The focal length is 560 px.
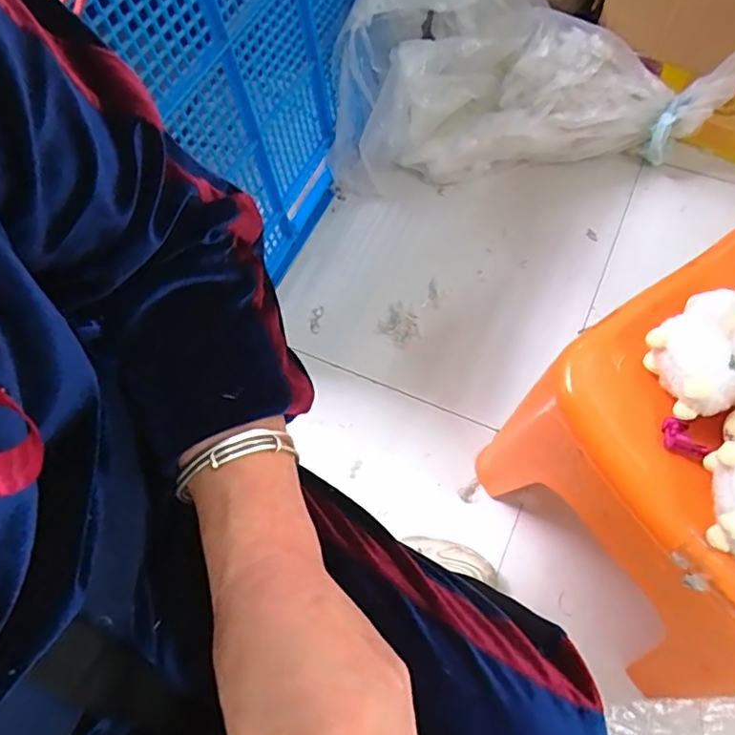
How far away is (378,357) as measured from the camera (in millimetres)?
884

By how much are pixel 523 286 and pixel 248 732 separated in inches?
31.28

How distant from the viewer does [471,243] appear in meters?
0.96

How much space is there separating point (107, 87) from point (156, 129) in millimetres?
28

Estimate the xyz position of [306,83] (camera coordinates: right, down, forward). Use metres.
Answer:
(-0.087, -0.416, 0.825)

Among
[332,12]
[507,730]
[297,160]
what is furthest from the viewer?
[297,160]

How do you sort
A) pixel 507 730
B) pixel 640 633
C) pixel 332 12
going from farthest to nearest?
pixel 332 12 > pixel 640 633 > pixel 507 730

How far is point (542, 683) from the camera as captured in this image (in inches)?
11.31

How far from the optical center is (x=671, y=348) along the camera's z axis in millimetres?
459

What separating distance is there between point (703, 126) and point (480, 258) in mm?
458

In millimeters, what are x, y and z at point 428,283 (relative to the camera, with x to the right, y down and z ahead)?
(102, -141, 932)

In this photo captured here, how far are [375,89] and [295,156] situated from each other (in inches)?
6.76

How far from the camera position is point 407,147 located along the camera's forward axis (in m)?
0.95

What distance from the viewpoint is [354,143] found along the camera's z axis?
948mm

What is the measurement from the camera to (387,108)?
2.941 feet

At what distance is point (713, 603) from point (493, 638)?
0.756ft

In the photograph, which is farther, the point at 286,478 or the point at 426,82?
the point at 426,82

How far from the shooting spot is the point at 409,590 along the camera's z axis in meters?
0.32

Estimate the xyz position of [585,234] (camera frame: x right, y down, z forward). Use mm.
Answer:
(372, -227, 941)

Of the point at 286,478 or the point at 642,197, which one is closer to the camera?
the point at 286,478

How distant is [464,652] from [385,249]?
0.76m

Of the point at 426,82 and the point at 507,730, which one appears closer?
the point at 507,730

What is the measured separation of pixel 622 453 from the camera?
1.559 feet
